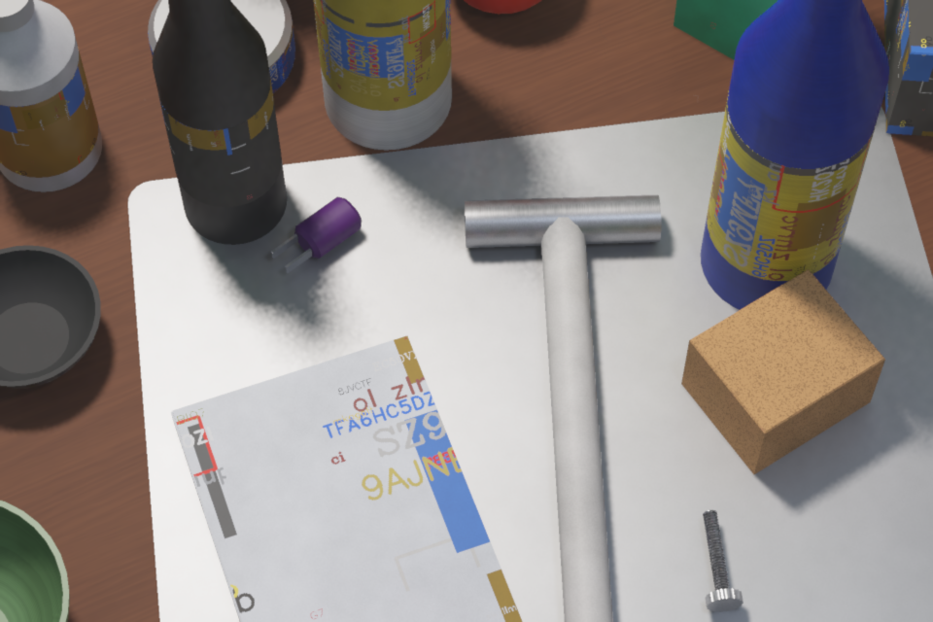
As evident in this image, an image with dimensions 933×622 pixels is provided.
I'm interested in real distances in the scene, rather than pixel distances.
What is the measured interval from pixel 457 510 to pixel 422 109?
24.5 centimetres

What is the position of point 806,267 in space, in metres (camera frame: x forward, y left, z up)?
(1.154, -0.184, 0.023)

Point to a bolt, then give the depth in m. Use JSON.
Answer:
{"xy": [718, 569], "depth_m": 1.107}

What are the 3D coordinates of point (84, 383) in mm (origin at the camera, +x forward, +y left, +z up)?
(1177, 211, -40)

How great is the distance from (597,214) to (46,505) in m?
0.343

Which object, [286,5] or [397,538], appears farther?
[286,5]

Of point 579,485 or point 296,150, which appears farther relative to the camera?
point 296,150

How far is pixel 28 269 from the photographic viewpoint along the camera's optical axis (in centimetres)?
119.3

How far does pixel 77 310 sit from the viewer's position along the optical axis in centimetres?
118.8

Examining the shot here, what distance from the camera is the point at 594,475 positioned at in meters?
1.123

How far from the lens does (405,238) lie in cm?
122.3

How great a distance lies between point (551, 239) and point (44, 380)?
289 mm

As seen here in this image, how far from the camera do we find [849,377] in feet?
3.672

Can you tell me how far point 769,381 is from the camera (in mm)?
1118

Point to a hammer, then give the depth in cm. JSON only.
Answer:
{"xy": [571, 362], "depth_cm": 115.4}

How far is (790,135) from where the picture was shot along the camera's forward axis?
1044 mm

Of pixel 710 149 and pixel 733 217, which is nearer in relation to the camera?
pixel 733 217

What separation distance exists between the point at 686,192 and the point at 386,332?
19.6cm

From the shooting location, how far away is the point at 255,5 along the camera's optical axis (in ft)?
4.141
